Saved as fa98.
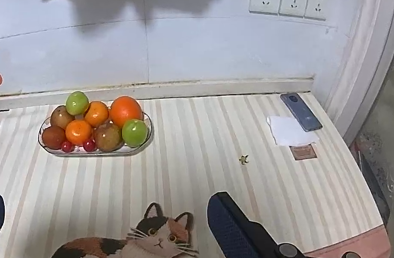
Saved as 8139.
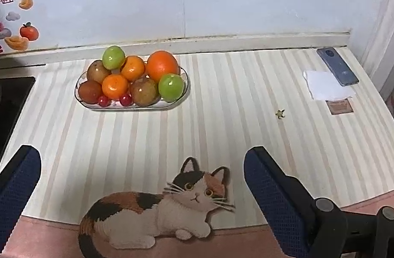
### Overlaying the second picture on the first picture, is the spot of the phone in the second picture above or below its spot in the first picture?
Above.

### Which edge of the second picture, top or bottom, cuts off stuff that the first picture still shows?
Top.

